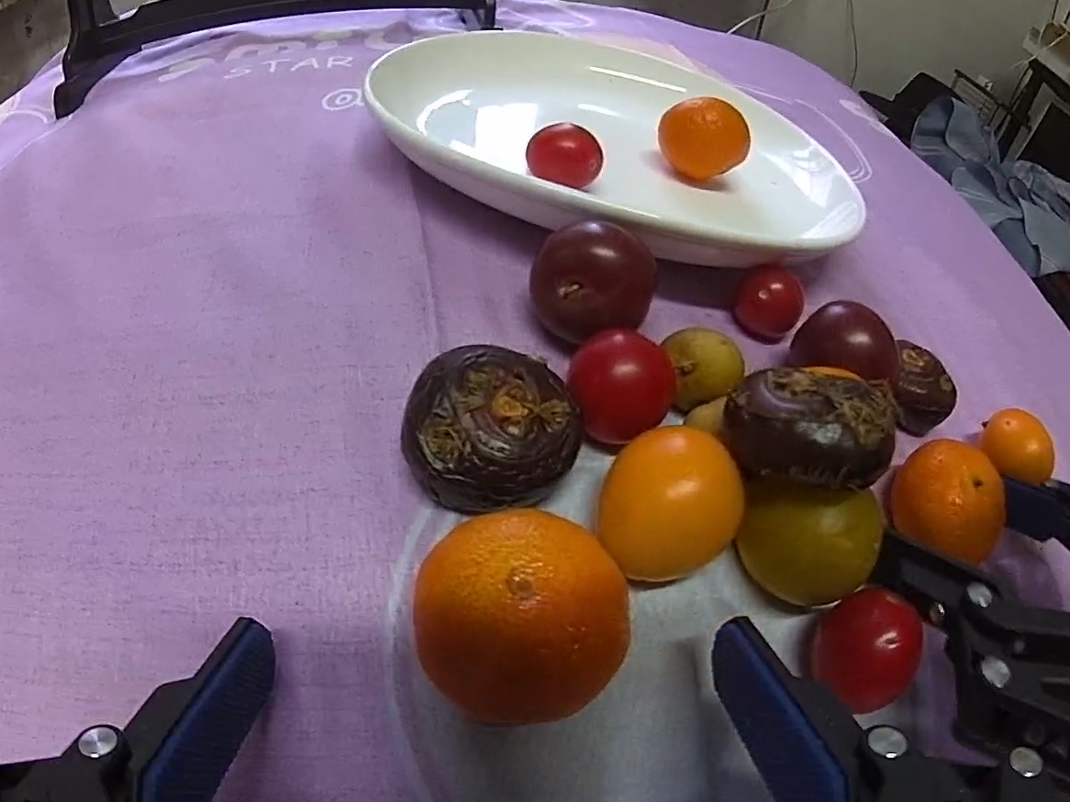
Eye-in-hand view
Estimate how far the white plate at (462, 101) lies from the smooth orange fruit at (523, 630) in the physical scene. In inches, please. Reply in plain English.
A straight line from the smooth orange fruit at (523, 630) to the white plate at (462, 101) would be 11 inches long.
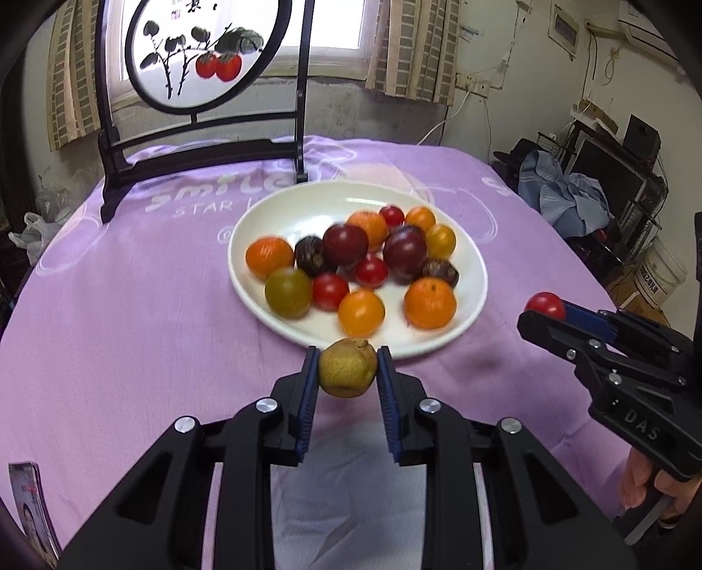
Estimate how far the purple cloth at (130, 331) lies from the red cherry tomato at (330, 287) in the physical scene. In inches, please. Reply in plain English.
A straight line from the red cherry tomato at (330, 287) to the purple cloth at (130, 331) would be 8 inches long.
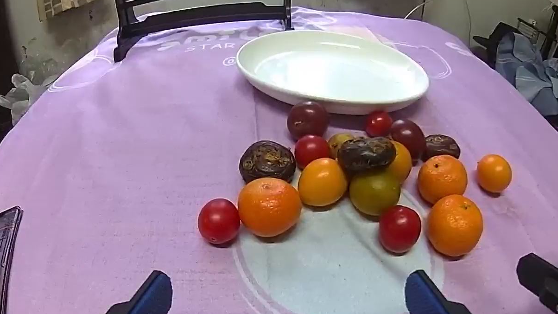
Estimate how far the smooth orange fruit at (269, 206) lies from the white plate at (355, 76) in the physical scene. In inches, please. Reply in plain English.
A straight line from the white plate at (355, 76) to the smooth orange fruit at (269, 206) would be 11 inches long.
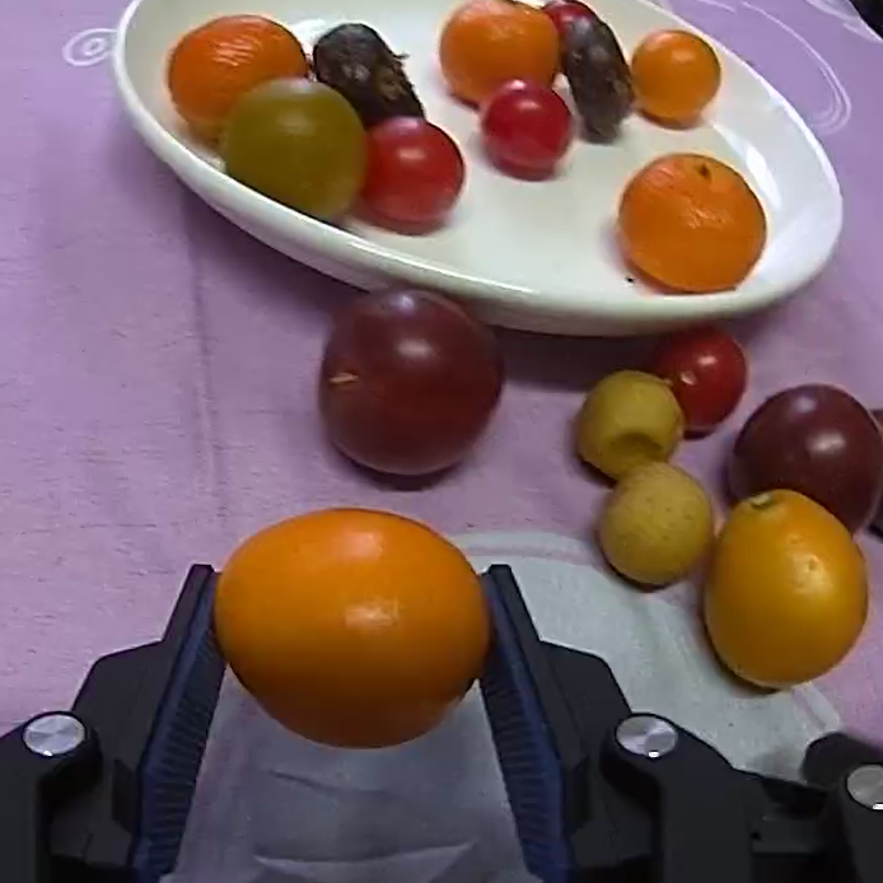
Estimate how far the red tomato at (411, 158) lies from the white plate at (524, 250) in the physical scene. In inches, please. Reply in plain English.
A straight line from the white plate at (524, 250) to the red tomato at (411, 158) would be 2 inches long.
